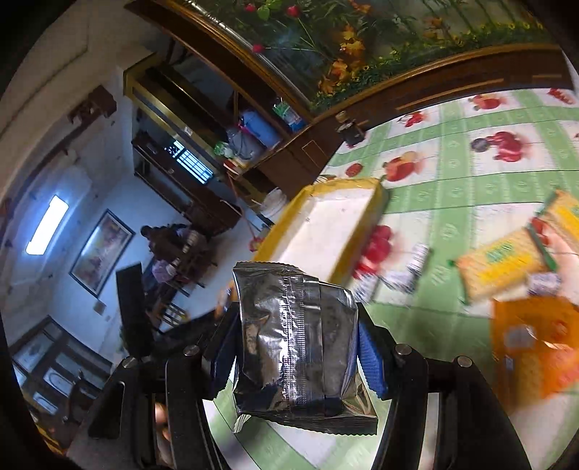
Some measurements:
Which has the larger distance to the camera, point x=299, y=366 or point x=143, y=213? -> Point x=143, y=213, by depth.
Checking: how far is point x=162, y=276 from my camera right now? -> 302.7 centimetres.
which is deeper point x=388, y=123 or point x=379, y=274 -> Looks like point x=388, y=123.
